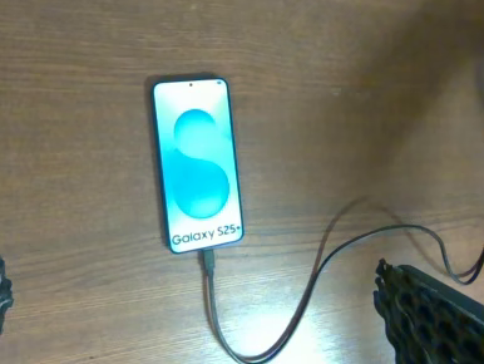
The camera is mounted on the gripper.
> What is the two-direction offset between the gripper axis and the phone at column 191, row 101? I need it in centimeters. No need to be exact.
Left: 1 centimeter, down: 6 centimeters
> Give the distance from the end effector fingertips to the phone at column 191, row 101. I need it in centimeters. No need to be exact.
Roughly 29 centimeters
